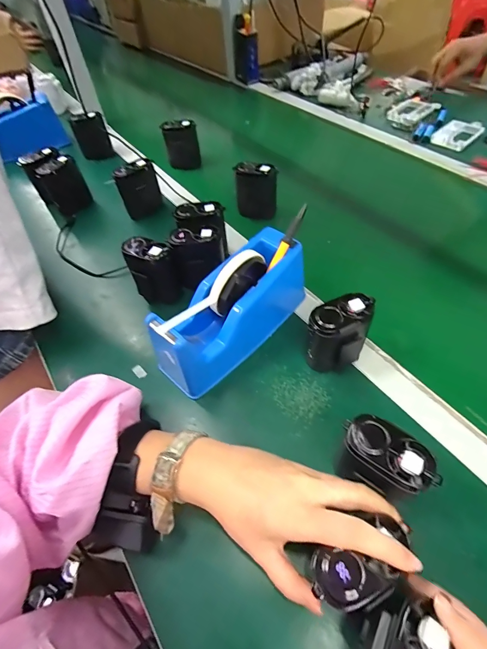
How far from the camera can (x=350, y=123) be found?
2.720 ft

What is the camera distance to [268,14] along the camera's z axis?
0.984 meters

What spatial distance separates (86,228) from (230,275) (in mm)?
423

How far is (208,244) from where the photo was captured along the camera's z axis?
0.442 m

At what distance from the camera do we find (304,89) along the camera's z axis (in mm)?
905

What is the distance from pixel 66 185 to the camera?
62.5 centimetres

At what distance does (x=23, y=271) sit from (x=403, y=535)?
0.441 meters

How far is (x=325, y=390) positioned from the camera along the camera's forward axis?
1.237ft

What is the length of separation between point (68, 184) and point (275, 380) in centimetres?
54.3

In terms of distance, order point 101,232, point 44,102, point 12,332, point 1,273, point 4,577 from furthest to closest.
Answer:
1. point 44,102
2. point 101,232
3. point 12,332
4. point 1,273
5. point 4,577

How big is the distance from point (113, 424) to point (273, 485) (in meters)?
0.138

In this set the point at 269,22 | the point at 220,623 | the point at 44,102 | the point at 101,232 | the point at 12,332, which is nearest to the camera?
the point at 220,623

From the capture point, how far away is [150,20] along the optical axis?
1289 mm

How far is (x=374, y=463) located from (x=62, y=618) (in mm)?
263

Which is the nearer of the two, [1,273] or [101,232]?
[1,273]

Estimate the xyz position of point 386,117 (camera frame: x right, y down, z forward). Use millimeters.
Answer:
(330, -479, 776)

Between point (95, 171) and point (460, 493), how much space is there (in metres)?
0.874

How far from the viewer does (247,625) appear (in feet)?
0.873

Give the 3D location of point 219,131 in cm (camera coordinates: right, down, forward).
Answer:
(-9.3, -75.9, 132.1)

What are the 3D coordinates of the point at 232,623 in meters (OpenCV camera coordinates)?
(-0.009, 0.238, 0.267)

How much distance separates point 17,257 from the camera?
0.380 metres

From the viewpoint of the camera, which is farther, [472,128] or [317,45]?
[317,45]

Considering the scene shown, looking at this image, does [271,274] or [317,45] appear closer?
[271,274]
